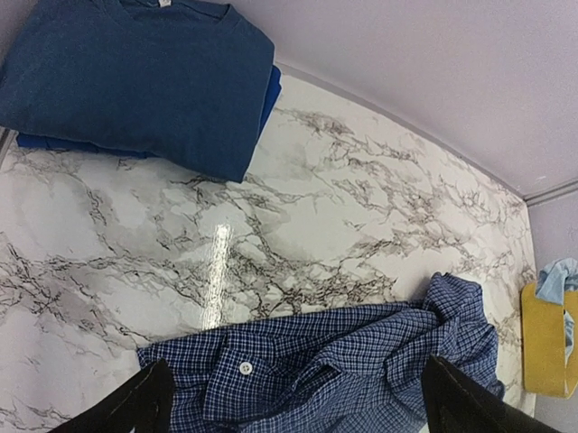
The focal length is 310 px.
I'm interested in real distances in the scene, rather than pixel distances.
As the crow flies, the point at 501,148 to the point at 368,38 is 42 cm.
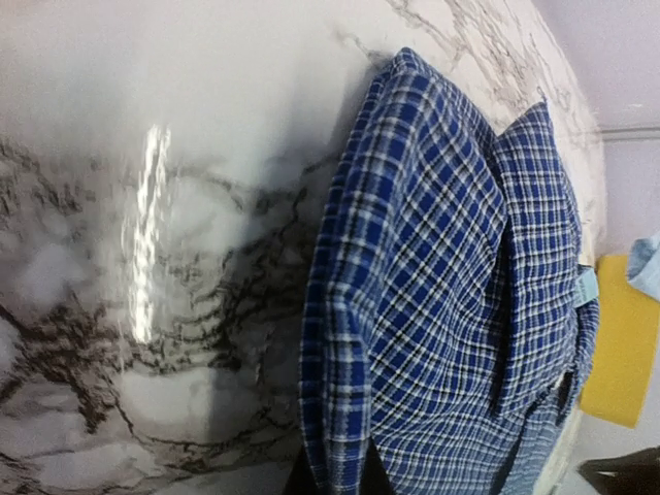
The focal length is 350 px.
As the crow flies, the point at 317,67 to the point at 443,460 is 15 cm.
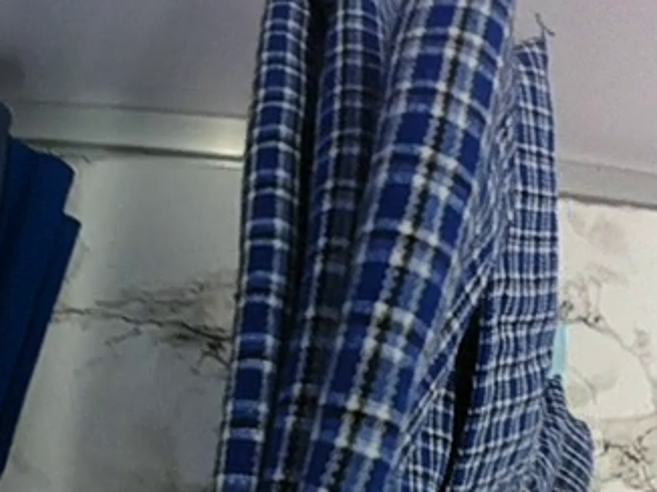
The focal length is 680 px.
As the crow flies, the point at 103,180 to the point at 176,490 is 14 cm.
